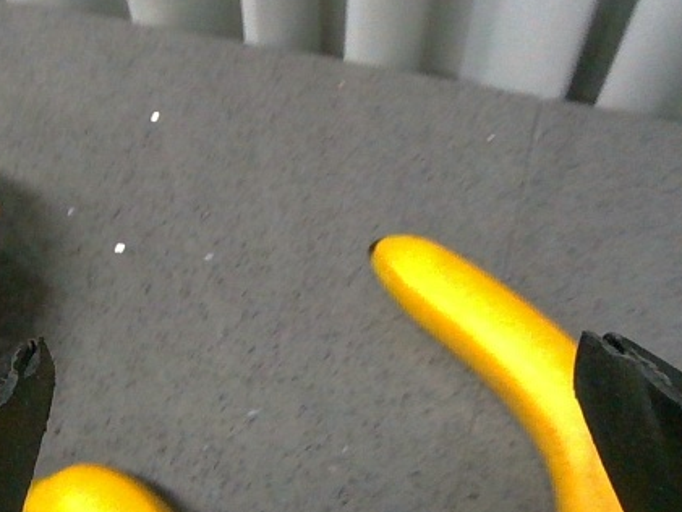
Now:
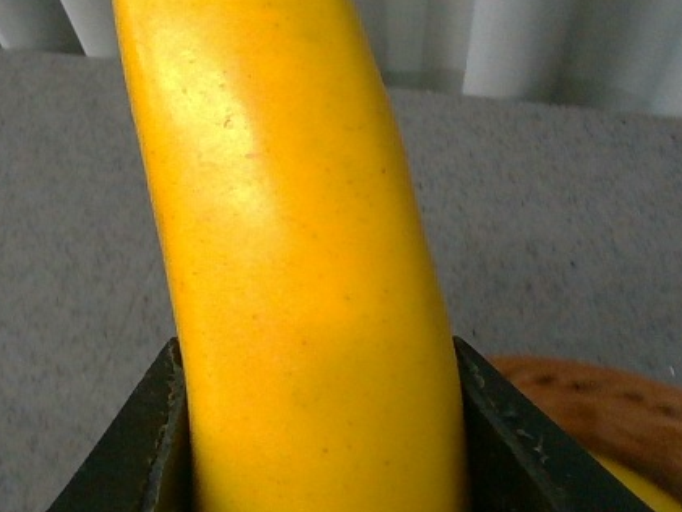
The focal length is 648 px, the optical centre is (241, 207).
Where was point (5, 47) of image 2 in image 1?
[252, 43]
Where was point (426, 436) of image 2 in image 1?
out of view
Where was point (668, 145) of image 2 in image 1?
out of view
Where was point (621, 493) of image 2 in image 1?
on the gripper
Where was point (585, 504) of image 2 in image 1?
on the gripper
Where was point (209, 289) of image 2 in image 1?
moved
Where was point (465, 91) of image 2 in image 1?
out of view
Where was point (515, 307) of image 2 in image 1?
out of view
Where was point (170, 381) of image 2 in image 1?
on the gripper
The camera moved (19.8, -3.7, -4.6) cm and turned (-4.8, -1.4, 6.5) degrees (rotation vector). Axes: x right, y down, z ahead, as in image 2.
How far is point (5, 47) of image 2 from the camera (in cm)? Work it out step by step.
Match in image 1: (252, 43)
Lens distortion: small
Without the rotation = (252, 43) rotated by (4.8, 1.4, -6.5) degrees = (246, -17)
Parallax in x = 246 - 5 = 241 px
Pixels from centre = 246 - 241 = 5 px
Depth = (focal length * move right - pixels from centre * move ahead) / parallax = (648 * 19.8 - 5 * (-4.6)) / 241 = (12830.4 - (-23)) / 241 = 12853.4 / 241 = 53.3 cm
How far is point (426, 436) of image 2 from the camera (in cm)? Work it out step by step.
Match in image 1: out of view, so can't triangulate
Estimated depth: about 7.1 cm
